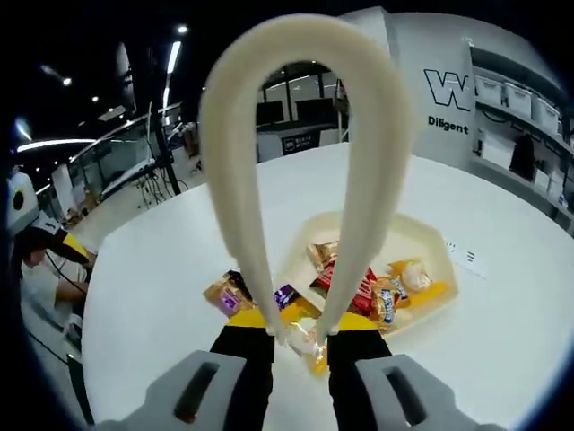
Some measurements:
how far is it the yellow packet at pixel (305, 335) to the tan-and-purple packet at pixel (232, 294)
9.1 cm

Identify the one closer to the camera: the yellow packet at pixel (305, 335) or the tan-and-purple packet at pixel (232, 294).
the yellow packet

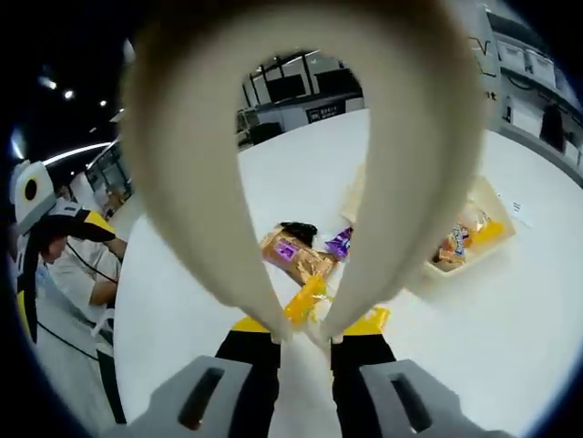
how far is it the surface at (296, 214) to the yellow snack packet at pixel (306, 299)
13.5 cm

Identify the one closer to the camera: the surface at (296, 214) or the yellow snack packet at pixel (306, 299).
the yellow snack packet at pixel (306, 299)

